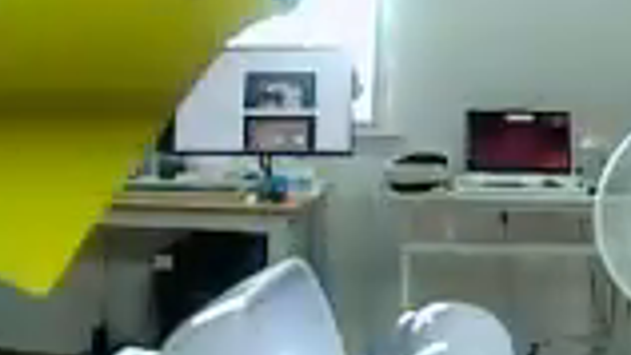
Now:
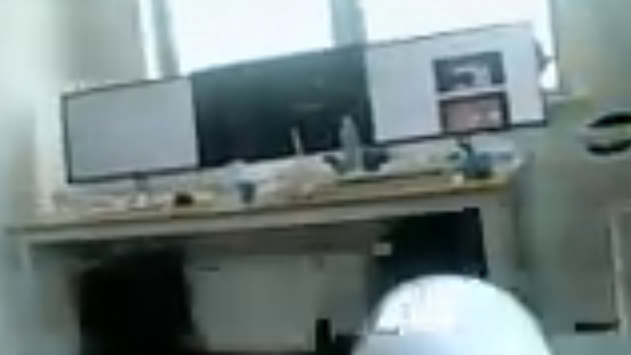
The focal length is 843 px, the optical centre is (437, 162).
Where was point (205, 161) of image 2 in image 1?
hidden
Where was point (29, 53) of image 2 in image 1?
out of view
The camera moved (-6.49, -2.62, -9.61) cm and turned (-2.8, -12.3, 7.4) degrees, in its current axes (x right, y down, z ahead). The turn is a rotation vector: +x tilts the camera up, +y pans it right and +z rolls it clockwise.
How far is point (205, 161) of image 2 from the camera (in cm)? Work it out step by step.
In image 1: hidden, so can't triangulate
Depth ≈ 281.1 cm
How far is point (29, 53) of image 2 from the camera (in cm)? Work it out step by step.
In image 1: out of view, so can't triangulate
Depth ≈ 284.3 cm
